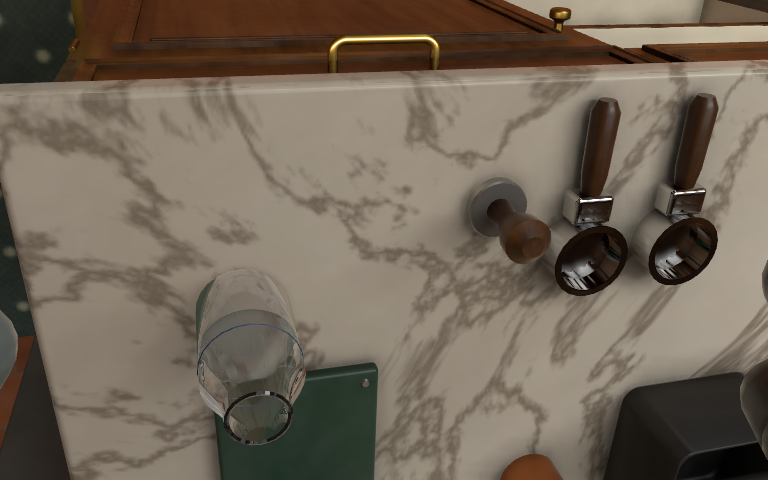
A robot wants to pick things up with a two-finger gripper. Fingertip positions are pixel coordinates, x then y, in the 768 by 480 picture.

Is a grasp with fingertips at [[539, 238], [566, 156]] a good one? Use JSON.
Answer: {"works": false, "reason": "slips"}

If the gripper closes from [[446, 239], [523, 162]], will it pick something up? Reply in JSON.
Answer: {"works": false, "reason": "misses"}

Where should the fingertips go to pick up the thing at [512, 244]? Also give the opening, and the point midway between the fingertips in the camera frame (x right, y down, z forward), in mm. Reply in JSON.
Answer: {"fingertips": [[487, 253], [543, 203]], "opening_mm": 63, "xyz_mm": [112, -10, 602]}

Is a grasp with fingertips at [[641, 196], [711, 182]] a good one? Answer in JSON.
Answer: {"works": true}

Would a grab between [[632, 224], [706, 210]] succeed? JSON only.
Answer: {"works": true}

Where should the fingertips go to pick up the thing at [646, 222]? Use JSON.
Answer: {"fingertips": [[650, 190], [703, 184]]}

